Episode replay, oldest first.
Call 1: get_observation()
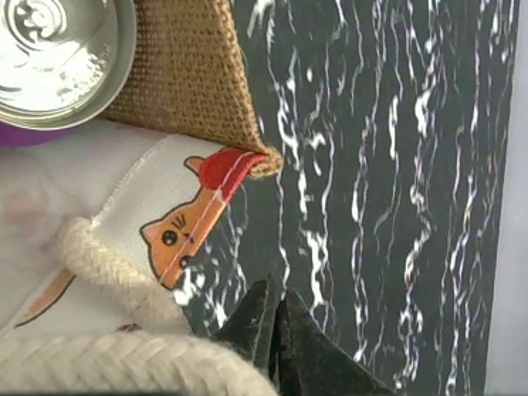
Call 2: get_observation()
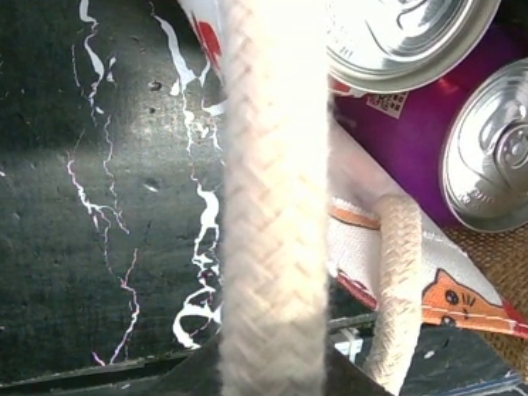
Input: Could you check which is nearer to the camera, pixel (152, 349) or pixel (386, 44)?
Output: pixel (386, 44)
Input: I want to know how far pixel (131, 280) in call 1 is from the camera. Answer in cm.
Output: 13.3 centimetres
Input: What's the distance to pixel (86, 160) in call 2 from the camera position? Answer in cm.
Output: 23.2 centimetres
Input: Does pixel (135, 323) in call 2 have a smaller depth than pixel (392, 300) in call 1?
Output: yes
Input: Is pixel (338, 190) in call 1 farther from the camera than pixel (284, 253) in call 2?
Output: yes
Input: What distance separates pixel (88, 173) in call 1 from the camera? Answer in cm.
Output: 15.8 centimetres
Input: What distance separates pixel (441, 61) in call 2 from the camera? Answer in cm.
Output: 13.9 centimetres
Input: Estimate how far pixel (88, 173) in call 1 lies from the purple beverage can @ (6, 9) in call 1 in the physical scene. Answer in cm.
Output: 4.6 centimetres
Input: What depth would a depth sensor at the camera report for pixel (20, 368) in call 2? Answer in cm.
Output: 25.8 centimetres
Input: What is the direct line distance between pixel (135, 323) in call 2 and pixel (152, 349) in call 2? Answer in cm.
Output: 2.0 centimetres
